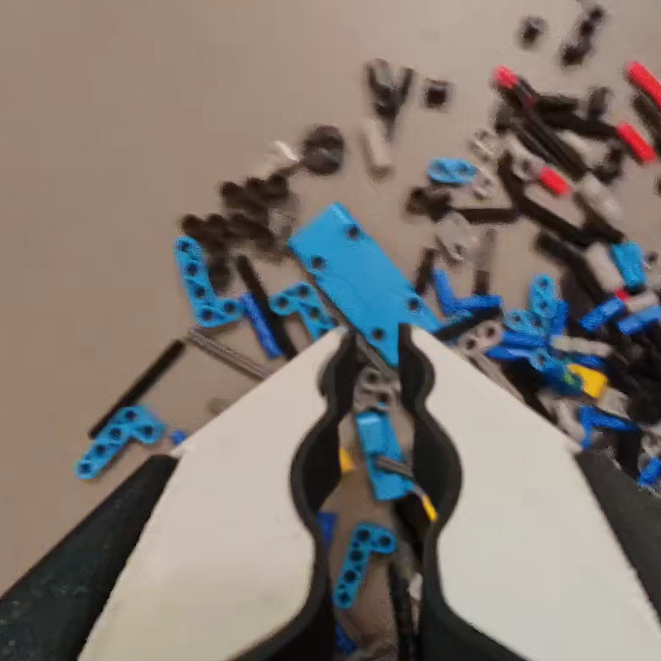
[request] Could you estimate how far the point at (x=72, y=462) is from the camera? No need to be exact.
[reply] It's roughly 9 inches from the lens.
[request] how far away is the point at (x=224, y=440) from the camera in this shot
No need to be exact.
[reply] I'd say 4 inches.
[request] How much more remote from the camera is the point at (x=56, y=314) than the point at (x=194, y=616)? No need to be exact.
[reply] Looks like 6 inches.
